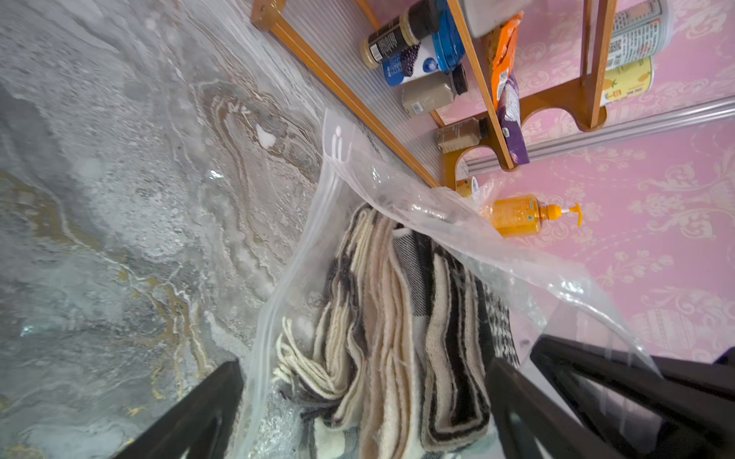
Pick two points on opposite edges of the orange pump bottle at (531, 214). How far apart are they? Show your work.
Real size: about 9.6 cm
Endpoints: (527, 194), (535, 234)
Size in the image = sqrt((535 - 527)^2 + (234 - 194)^2) = 41 px
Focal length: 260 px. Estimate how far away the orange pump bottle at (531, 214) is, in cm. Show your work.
Distance = focal length * real size / size in the image = 260 * 9.6 / 41 = 60.9 cm
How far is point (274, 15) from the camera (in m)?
0.232
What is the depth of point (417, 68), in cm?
38.9
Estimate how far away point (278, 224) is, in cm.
24.4
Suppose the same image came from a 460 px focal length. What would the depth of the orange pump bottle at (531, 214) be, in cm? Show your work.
Distance = focal length * real size / size in the image = 460 * 9.6 / 41 = 107.7 cm
